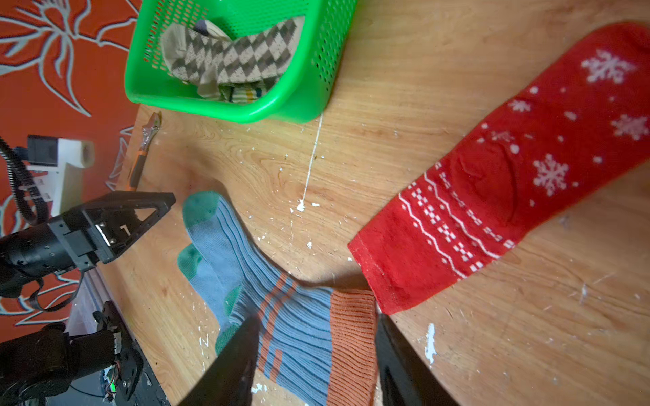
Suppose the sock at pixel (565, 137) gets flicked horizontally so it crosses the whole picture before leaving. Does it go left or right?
Left
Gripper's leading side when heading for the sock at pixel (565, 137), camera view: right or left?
Right
